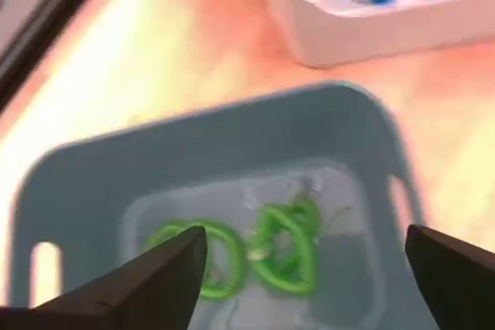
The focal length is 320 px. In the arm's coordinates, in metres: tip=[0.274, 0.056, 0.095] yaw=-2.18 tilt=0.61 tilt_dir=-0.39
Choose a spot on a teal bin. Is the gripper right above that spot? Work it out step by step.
Teal bin: pixel (74, 187)
Spot straight below the gripper: (314, 247)
Offset right in the image ≈ -0.145 m
Offset up in the image ≈ 0.035 m
Image right, in the arm's axes = (cos(yaw), sin(yaw)) = (cos(-2.18), sin(-2.18)) = (-0.572, -0.820)
Image up, in the arm's axes = (-sin(yaw), cos(yaw)) = (0.820, -0.572)
Move = offset right × image right + offset up × image up = -0.145 × (-0.572, -0.820) + 0.035 × (0.820, -0.572) = (0.112, 0.099) m
Goal = tip + move = (0.274, 0.056) + (0.112, 0.099) = (0.386, 0.155) m
Distance to move = √(0.112² + 0.099²) = 0.149 m
Lined up (within 0.02 m)? 0.149 ≥ 0.02, so no
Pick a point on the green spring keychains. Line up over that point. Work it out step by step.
Green spring keychains: pixel (286, 253)
Spot straight below the gripper: (314, 247)
Offset right in the image ≈ -0.018 m
Offset up in the image ≈ -0.004 m
Image right, in the arm's axes = (cos(yaw), sin(yaw)) = (cos(-2.18), sin(-2.18)) = (-0.572, -0.820)
Image up, in the arm's axes = (-sin(yaw), cos(yaw)) = (0.820, -0.572)
Move = offset right × image right + offset up × image up = -0.018 × (-0.572, -0.820) + (-0.004) × (0.820, -0.572) = (0.007, 0.017) m
Goal = tip + move = (0.274, 0.056) + (0.007, 0.017) = (0.281, 0.073) m
Distance to move = √(0.007² + 0.017²) = 0.018 m
Already lined up (within 0.02 m)? 0.018 < 0.02, so yes
